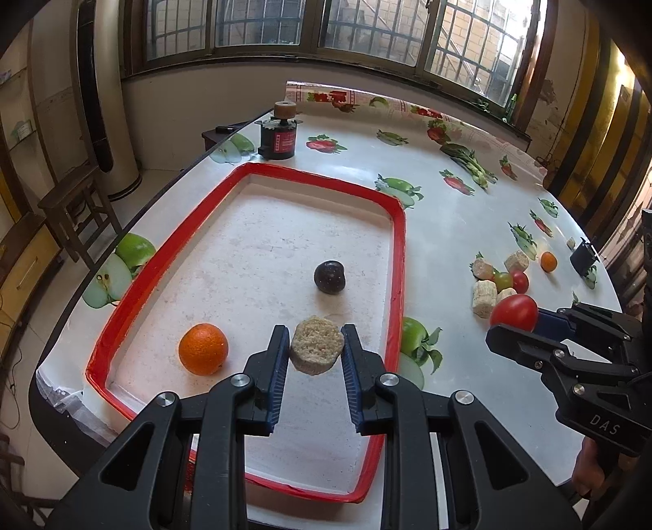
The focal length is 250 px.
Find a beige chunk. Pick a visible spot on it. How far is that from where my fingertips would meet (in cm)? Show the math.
Where the fingertips would meet: at (312, 333), depth: about 13.1 cm
Beige chunk: at (318, 341), depth: about 10.9 cm
Ahead = object depth - fingertip depth = 10.9 - 13.1 = -2.2 cm
Right of the fingertips: about 0.2 cm
Down from the fingertips: about -0.2 cm
Straight-line distance = sqrt(ahead^2 + right^2 + down^2) = sqrt((-2.2)^2 + 0.2^2 + (-0.2)^2) = 2.2 cm
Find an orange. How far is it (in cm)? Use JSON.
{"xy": [204, 345], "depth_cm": 14.2}
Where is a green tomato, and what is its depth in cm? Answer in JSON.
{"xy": [503, 280], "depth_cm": 23.6}
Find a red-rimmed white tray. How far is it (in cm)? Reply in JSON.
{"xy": [236, 267], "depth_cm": 22.5}
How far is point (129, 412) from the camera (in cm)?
11.5
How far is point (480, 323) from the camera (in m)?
0.22
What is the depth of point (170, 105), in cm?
124.1
